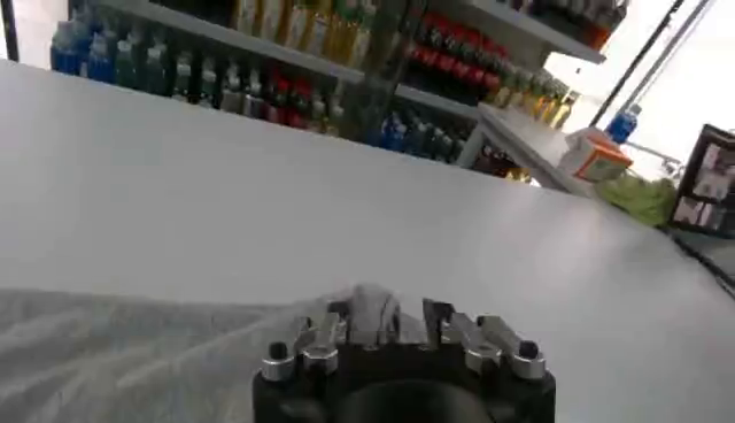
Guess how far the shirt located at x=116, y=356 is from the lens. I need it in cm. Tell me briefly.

Looks like 21.5 cm.

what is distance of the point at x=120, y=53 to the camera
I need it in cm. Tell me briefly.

Maybe 104.5 cm.

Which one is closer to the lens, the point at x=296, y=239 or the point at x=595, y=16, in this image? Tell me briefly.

Going with the point at x=296, y=239.

